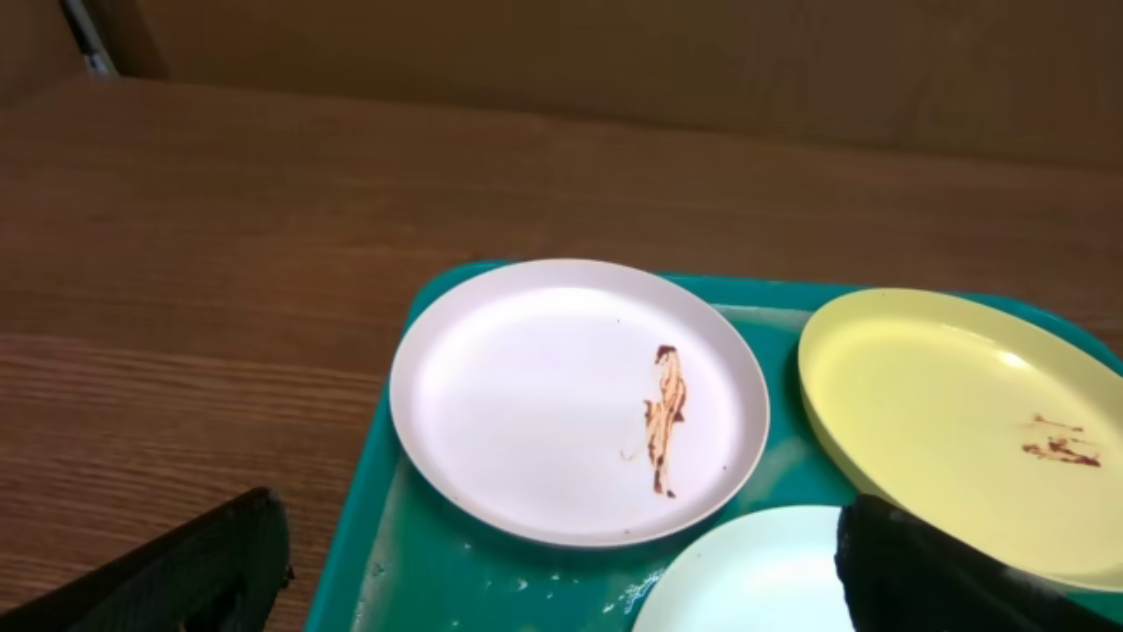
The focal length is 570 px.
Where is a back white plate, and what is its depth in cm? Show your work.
Pixel: (523, 374)
Edges: (392, 403), (767, 403)
Apparent size = 767 - 392 = 375 px
Real size ≈ 18.1 cm
Distance from the camera = focal length * real size / apparent size = 570 * 18.1 / 375 = 27.5 cm
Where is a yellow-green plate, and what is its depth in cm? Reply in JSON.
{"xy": [965, 409], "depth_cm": 30.7}
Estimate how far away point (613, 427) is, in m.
0.282
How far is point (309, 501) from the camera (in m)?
0.247
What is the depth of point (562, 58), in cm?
56.4
